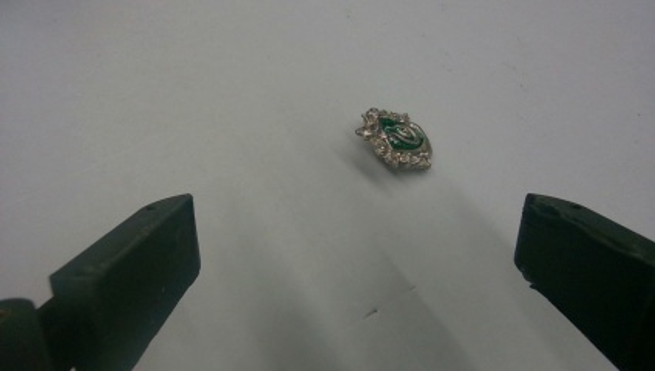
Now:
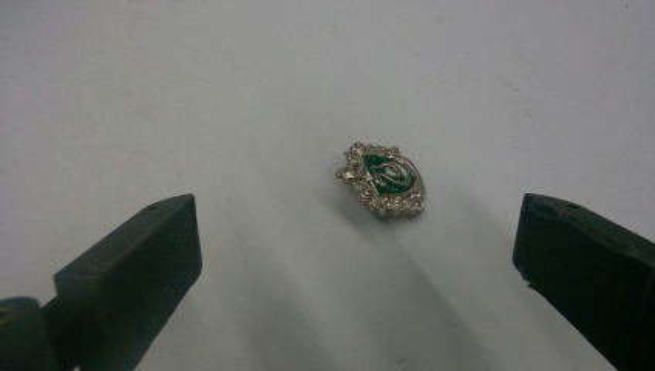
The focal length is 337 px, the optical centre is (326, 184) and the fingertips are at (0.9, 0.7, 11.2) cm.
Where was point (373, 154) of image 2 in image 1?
[387, 118]
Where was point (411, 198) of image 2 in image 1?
[420, 155]
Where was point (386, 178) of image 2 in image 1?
[399, 137]
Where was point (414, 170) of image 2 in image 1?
[422, 133]
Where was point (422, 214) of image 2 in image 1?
[429, 169]
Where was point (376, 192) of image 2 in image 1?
[390, 147]
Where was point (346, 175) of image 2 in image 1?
[364, 133]
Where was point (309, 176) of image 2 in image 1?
[329, 138]
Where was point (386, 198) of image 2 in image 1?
[399, 153]
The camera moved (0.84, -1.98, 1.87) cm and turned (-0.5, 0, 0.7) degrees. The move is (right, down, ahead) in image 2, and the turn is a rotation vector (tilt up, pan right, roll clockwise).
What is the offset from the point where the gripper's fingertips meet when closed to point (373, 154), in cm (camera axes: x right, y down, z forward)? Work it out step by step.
Match in image 1: (387, 118)
Lens distortion: small
Corrected for the turn = (387, 118) rotated by (0.5, 0, -0.7) degrees = (386, 114)
Disparity in y = 114 − 154 = -40 px
Pixels from centre = 114 − 184 = -70 px
Depth = (focal length × move down − pixels from centre × move ahead) / disparity = (337 × (-1.98) − (-70) × 1.87) / (-40) = (-667.26 − (-130.9)) / (-40) = -536.36 / (-40) = 13.4 cm
Right of the camera = (x − centre x) × depth / focal length = (373 − 326) × 13.4 / 337 = 1.9 cm
Down from the camera = (y − centre y) × depth / focal length = (154 − 184) × 13.4 / 337 = -1.2 cm
Offset = (right, down, depth) − fingertips = (1.9, -1.2, 13.4) − (0.9, 0.7, 11.2) = (1.0, -1.9, 2.2) cm
Would the fingertips close on that exact spot? no
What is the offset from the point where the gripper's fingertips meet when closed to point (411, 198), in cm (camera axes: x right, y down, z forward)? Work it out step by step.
Match in image 1: (420, 155)
Lens distortion: small
Corrected for the turn = (420, 155) rotated by (0.5, 0, -0.7) degrees = (420, 151)
Disparity in y = 151 − 198 = -47 px
Pixels from centre = 151 − 184 = -33 px
Depth = (focal length × move down − pixels from centre × move ahead) / disparity = (337 × (-1.98) − (-33) × 1.87) / (-47) = (-667.26 − (-61.71)) / (-47) = -605.55 / (-47) = 12.9 cm
Right of the camera = (x − centre x) × depth / focal length = (411 − 326) × 12.9 / 337 = 3.3 cm
Down from the camera = (y − centre y) × depth / focal length = (198 − 184) × 12.9 / 337 = 0.5 cm
Offset = (right, down, depth) − fingertips = (3.3, 0.5, 12.9) − (0.9, 0.7, 11.2) = (2.4, -0.2, 1.7) cm
Would the fingertips close on that exact spot? no
